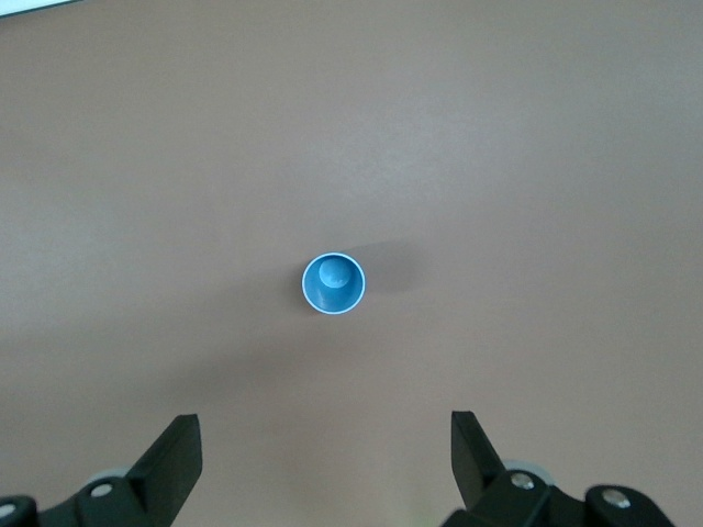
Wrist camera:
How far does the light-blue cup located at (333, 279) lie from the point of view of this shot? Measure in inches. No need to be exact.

24 inches

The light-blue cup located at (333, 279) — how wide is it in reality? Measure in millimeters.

89 millimeters

